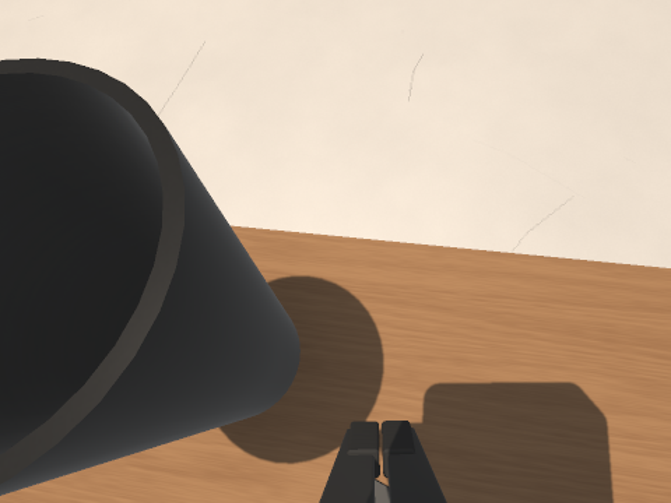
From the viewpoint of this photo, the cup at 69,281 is 0.114 m away.
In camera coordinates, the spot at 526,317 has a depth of 0.155 m.
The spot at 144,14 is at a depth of 0.245 m.
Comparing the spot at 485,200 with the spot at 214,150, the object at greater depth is the spot at 214,150.
